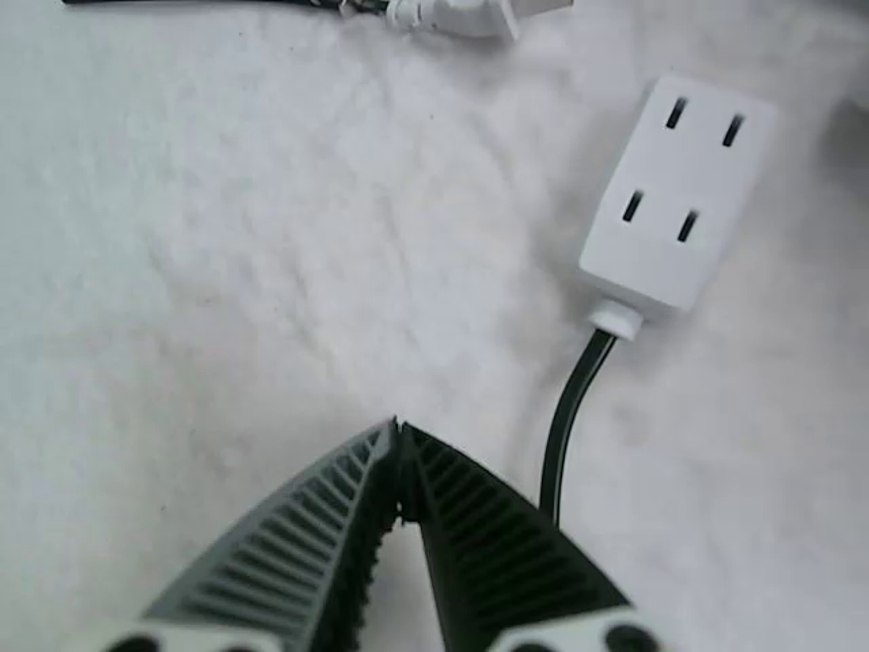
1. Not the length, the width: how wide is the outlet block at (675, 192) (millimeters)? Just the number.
25
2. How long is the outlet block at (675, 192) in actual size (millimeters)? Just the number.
45
